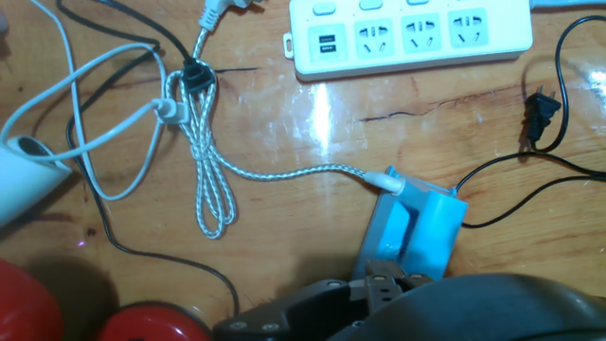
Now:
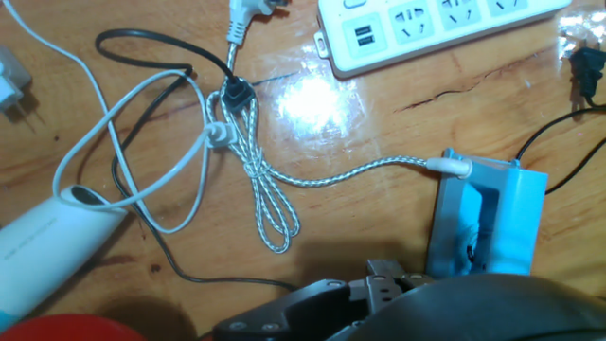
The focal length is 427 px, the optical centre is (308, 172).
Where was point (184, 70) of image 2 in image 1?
[152, 46]
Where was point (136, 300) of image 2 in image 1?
[66, 259]
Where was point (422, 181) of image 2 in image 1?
[362, 193]
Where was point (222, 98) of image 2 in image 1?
[181, 78]
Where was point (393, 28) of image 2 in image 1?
[356, 42]
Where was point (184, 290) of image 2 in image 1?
[114, 257]
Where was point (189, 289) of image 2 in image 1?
[119, 257]
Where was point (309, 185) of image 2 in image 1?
[252, 177]
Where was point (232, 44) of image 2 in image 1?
[203, 29]
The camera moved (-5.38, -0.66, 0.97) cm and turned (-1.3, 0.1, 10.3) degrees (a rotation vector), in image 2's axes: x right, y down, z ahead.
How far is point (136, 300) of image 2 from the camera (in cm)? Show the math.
In image 1: (66, 259)
Lens distortion: small
With the camera's turn undone = (66, 259) rotated by (1.3, -0.1, -10.3) degrees = (85, 291)
Parallax in x = 85 - 136 = -51 px
Pixels from centre = 85 - 308 = -223 px
Depth = (focal length · move right - pixels from centre · move ahead) / parallax = (427 · (-5.38) - (-223) · 0.97) / (-51) = (-2297.26 - (-216.31)) / (-51) = -2080.95 / (-51) = 40.8 cm
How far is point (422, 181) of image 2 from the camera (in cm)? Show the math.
In image 1: (362, 193)
Lens distortion: small
With the camera's turn undone = (362, 193) rotated by (1.3, -0.1, -10.3) degrees = (363, 173)
Parallax in x = 363 - 422 = -59 px
Pixels from centre = 363 - 308 = 55 px
Depth = (focal length · move right - pixels from centre · move ahead) / parallax = (427 · (-5.38) - 55 · 0.97) / (-59) = (-2297.26 - 53.35) / (-59) = -2350.61 / (-59) = 39.8 cm
